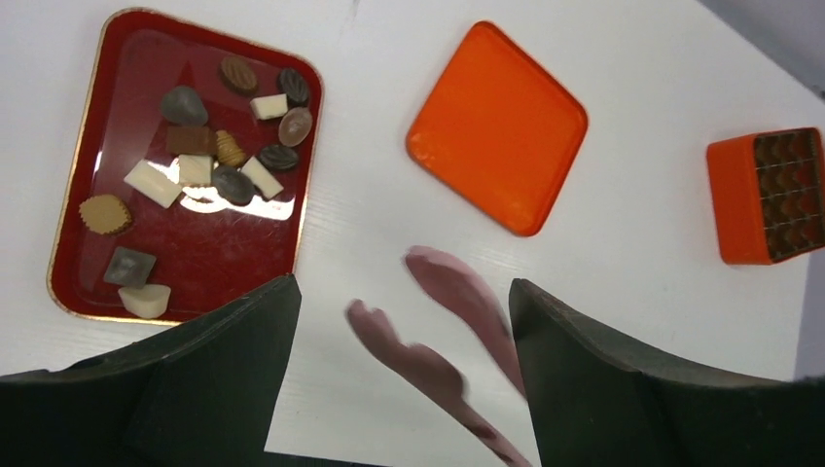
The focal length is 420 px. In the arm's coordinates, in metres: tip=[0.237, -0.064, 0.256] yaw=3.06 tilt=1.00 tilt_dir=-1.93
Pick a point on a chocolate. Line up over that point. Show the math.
Chocolate: at (296, 122)
Where the gripper would land: (307, 269)
Gap right in the image ≈ -0.015 m
Gap up in the image ≈ 0.127 m
Image right, in the arm's axes = (cos(yaw), sin(yaw)) = (cos(3.06), sin(3.06)) = (-0.997, 0.082)
Image up, in the arm's axes = (-sin(yaw), cos(yaw)) = (-0.082, -0.997)
Move = gap right × image right + gap up × image up = -0.015 × (-0.997, 0.082) + 0.127 × (-0.082, -0.997) = (0.005, -0.128) m
New position = tip + move = (0.237, -0.064) + (0.005, -0.128) = (0.242, -0.192) m
Length of the move = √(0.005² + (-0.128)²) = 0.128 m
Lined up before the move (within 0.02 m)? 0.128 ≥ 0.02, so no
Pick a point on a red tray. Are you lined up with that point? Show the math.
Red tray: at (222, 245)
Where the gripper would land: (307, 269)
Gap right in the image ≈ -0.072 m
Gap up in the image ≈ 0.020 m
Image right, in the arm's axes = (cos(yaw), sin(yaw)) = (cos(3.06), sin(3.06)) = (-0.997, 0.082)
Image up, in the arm's axes = (-sin(yaw), cos(yaw)) = (-0.082, -0.997)
Move = gap right × image right + gap up × image up = -0.072 × (-0.997, 0.082) + 0.020 × (-0.082, -0.997) = (0.070, -0.026) m
New position = tip + move = (0.237, -0.064) + (0.070, -0.026) = (0.307, -0.090) m
Length of the move = √(0.070² + (-0.026)²) = 0.075 m
Lined up (within 0.02 m)? 0.075 ≥ 0.02, so no
